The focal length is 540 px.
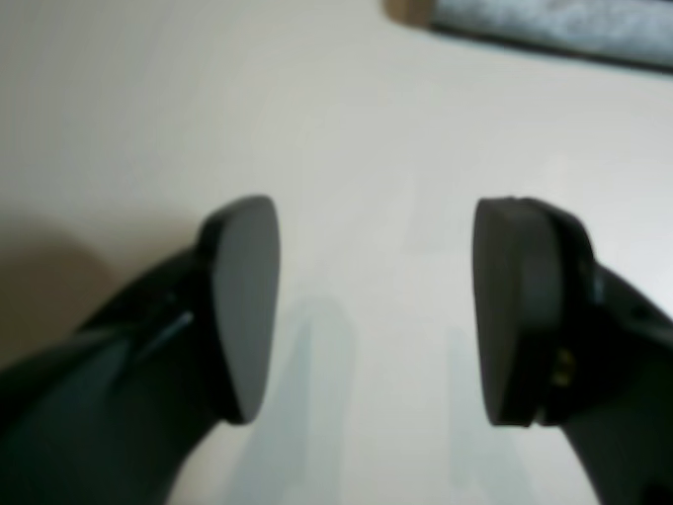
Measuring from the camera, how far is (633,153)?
18.5 cm

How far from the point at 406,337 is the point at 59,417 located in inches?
5.04

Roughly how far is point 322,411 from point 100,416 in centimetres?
11.4

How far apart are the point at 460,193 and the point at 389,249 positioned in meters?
0.032

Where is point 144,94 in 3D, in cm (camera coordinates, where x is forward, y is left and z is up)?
(19.4, 6.6, 5.5)

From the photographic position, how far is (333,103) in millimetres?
192

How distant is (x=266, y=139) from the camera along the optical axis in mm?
191

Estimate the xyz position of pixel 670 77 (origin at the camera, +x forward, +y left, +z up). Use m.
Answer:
(0.189, -0.124, 0.065)

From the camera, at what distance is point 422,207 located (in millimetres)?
185

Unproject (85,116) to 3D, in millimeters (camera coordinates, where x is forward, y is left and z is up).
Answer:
(193, 85, 47)

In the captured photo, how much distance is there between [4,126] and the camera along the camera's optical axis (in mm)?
193

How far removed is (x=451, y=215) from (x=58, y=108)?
0.140m

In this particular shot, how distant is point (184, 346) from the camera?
0.085 meters

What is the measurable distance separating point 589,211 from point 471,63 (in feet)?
0.224

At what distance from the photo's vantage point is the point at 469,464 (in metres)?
0.171

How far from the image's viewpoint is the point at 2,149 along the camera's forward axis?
0.192 metres

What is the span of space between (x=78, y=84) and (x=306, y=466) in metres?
0.151

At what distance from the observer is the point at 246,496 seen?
0.173m
